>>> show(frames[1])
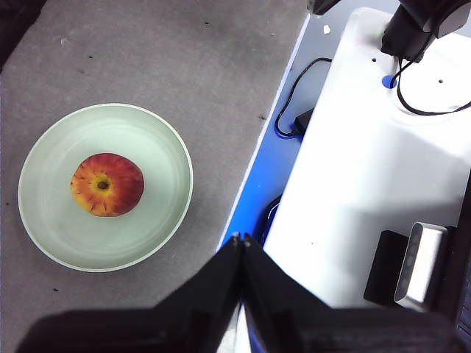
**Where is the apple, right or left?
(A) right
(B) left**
B

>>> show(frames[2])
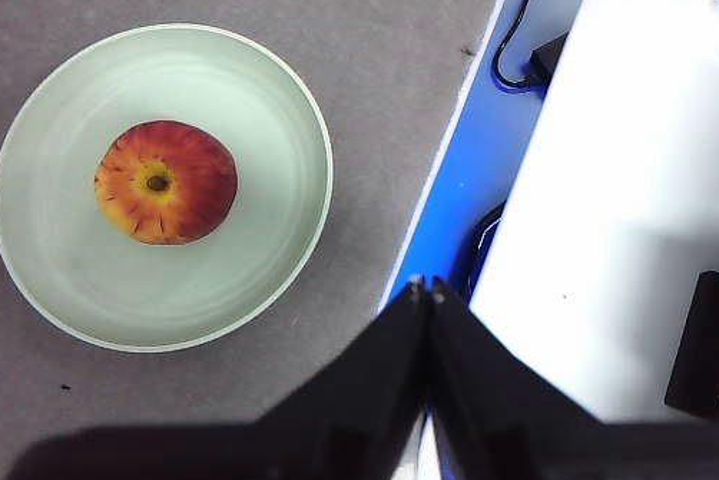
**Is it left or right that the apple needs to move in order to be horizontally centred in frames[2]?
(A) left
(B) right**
B

